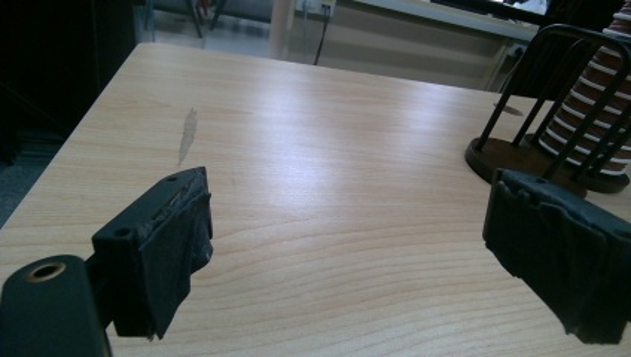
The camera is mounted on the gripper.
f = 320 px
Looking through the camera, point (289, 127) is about 30.0 cm away.
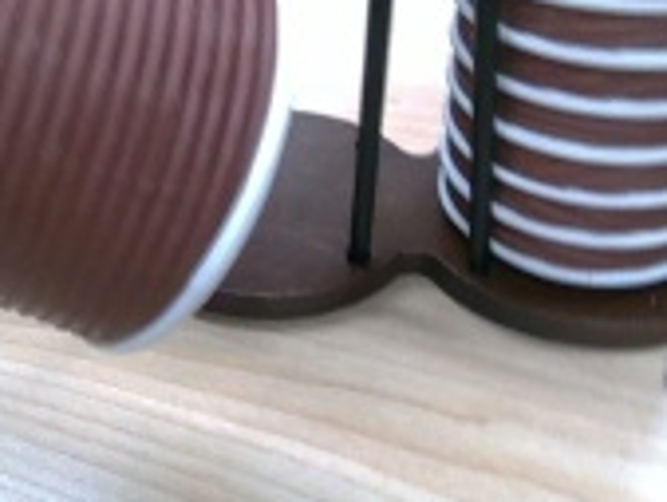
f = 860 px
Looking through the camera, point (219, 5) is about 13.3 cm away.
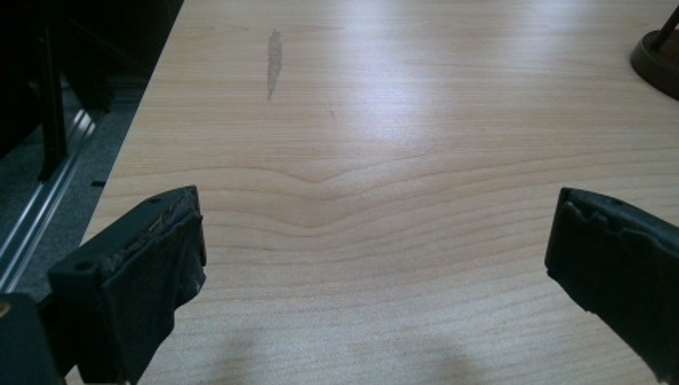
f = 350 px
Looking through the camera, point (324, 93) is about 21.1 cm away.
